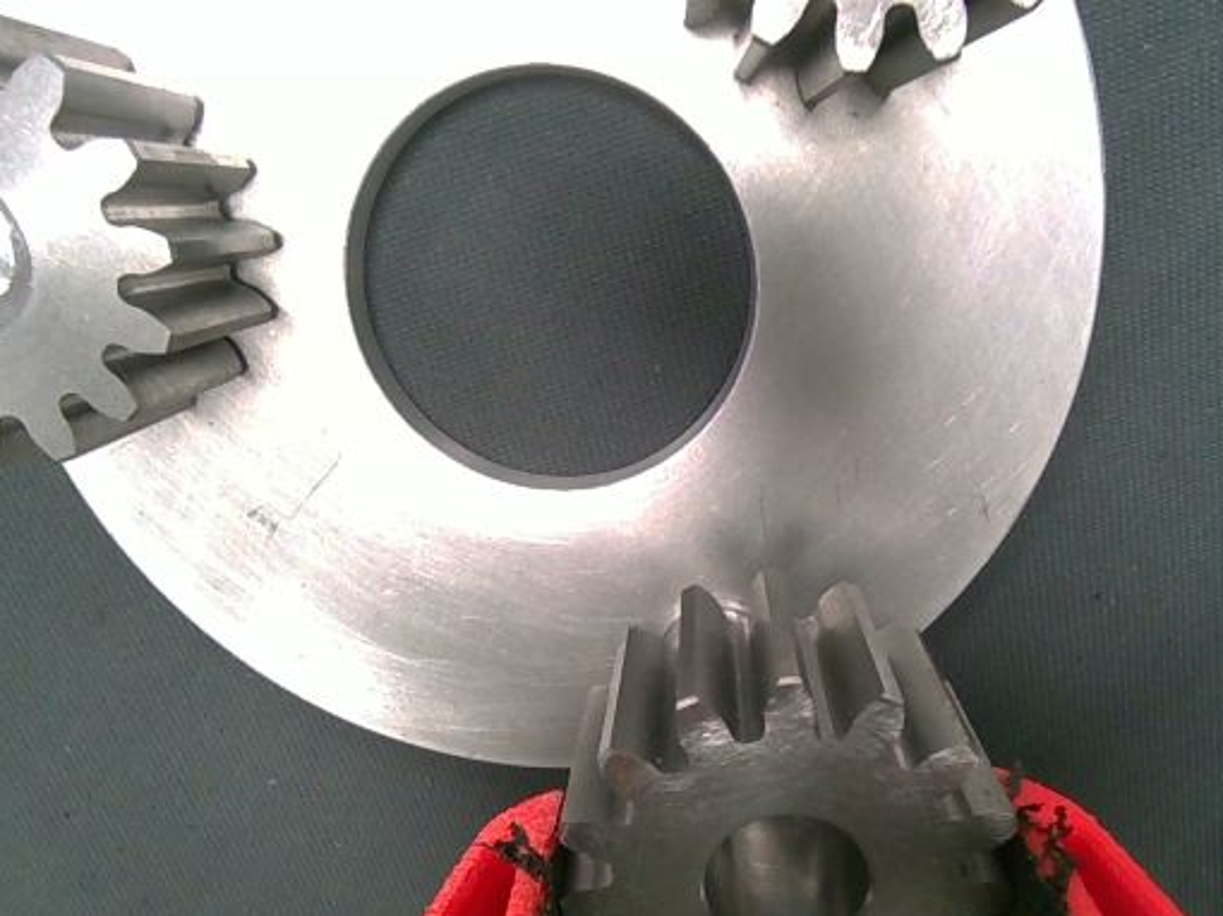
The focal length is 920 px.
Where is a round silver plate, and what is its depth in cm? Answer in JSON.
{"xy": [440, 598], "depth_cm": 12.8}
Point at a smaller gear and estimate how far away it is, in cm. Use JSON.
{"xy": [840, 814], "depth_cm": 7.9}
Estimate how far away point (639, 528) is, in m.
0.126
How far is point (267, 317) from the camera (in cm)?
11.0
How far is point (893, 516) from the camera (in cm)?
12.6
